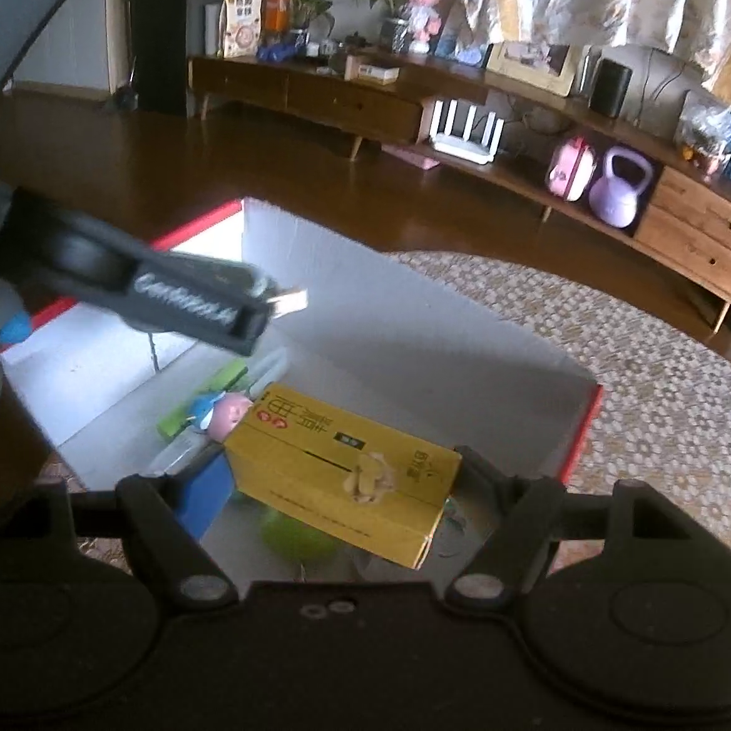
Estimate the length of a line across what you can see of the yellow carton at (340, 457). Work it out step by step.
Physical size: about 3.4 cm
Opposite edges: (314, 526), (357, 415)
Apparent size = sqrt((357 - 314)^2 + (526 - 415)^2) = 119 px
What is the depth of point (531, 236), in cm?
153.0
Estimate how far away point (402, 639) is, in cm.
4.7
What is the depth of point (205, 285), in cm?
12.0
